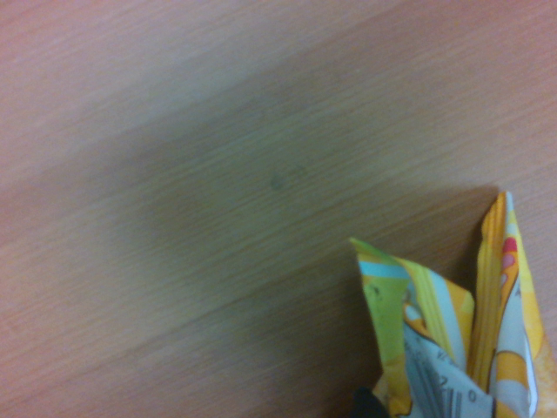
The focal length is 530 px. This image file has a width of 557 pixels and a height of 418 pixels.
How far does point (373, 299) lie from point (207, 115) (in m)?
0.059

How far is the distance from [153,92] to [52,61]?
24 millimetres

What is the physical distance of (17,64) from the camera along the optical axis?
12.5 centimetres

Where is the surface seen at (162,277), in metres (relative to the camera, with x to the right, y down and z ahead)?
(-0.030, 0.019, 0.135)

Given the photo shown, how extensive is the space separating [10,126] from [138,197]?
0.034 meters

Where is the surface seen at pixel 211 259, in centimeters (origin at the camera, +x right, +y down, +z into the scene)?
(-1.8, 1.4, 13.5)

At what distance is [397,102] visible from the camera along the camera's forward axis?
13.1 centimetres

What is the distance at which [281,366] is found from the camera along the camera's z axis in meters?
0.141

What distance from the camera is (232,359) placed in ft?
0.458

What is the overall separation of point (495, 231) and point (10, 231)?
0.394ft

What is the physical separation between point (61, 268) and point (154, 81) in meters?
0.052

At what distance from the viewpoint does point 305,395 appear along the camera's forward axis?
5.65 inches

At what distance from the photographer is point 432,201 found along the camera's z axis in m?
0.136

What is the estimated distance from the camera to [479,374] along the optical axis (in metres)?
0.119

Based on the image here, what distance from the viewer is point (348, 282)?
5.47 inches

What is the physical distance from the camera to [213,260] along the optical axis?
0.444 ft

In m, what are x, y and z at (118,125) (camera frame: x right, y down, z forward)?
(-0.039, -0.019, 0.128)

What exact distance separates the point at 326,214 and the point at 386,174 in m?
0.018
